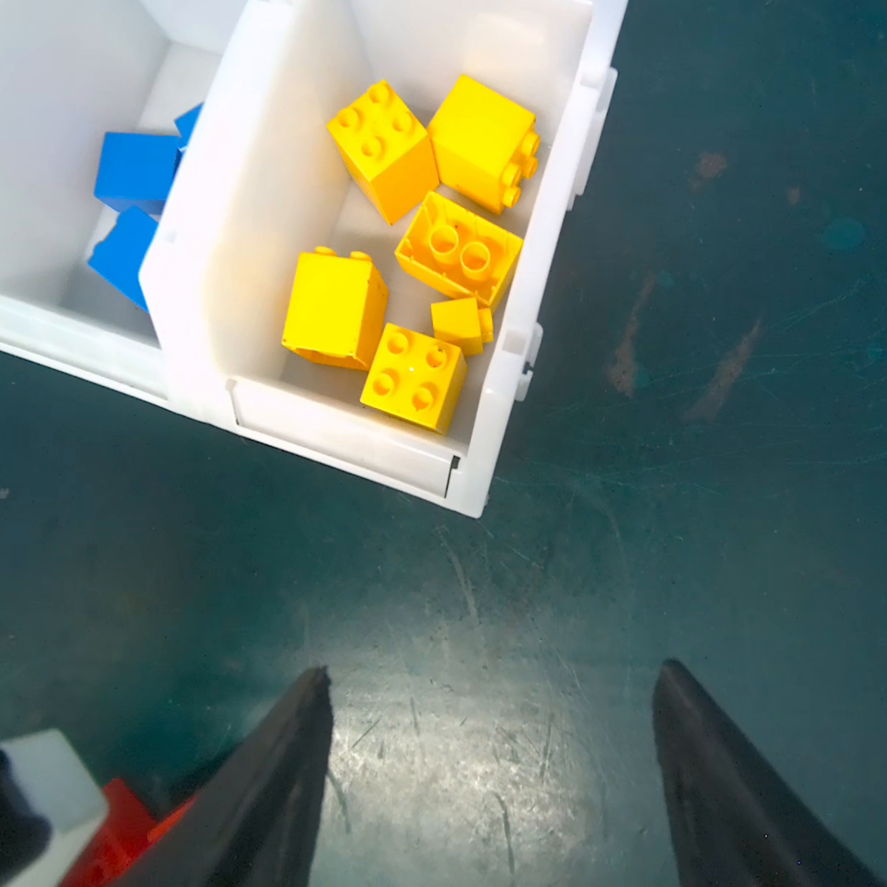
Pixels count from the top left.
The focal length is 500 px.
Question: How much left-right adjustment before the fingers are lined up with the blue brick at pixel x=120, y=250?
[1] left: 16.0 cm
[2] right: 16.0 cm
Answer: 1

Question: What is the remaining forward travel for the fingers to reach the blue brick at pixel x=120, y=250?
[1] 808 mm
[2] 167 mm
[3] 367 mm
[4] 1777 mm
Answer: 2

